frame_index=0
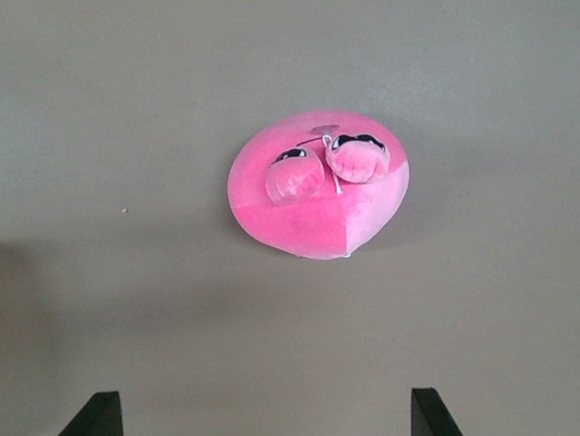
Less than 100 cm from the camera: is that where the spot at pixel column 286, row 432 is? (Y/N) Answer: Y
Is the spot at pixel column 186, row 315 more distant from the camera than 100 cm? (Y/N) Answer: N
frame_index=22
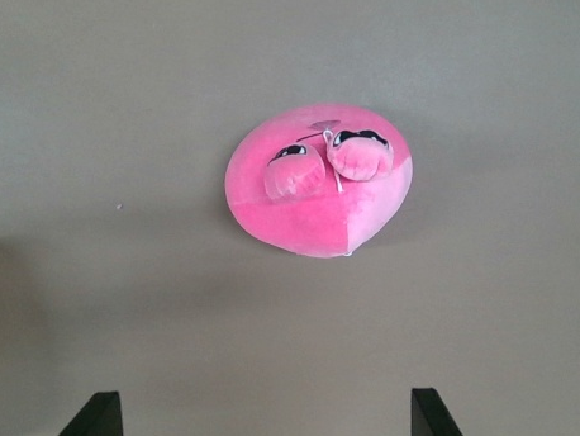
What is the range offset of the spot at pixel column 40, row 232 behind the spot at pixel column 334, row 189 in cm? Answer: 16.8 cm
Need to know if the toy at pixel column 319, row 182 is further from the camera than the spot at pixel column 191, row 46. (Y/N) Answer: N
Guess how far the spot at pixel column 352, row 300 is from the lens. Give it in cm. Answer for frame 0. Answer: 61.0 cm
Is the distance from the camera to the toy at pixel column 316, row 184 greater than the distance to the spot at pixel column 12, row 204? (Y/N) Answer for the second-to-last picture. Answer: N
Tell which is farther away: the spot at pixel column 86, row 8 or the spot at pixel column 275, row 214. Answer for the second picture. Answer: the spot at pixel column 86, row 8
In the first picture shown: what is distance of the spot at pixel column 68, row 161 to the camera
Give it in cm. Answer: 59.1 cm
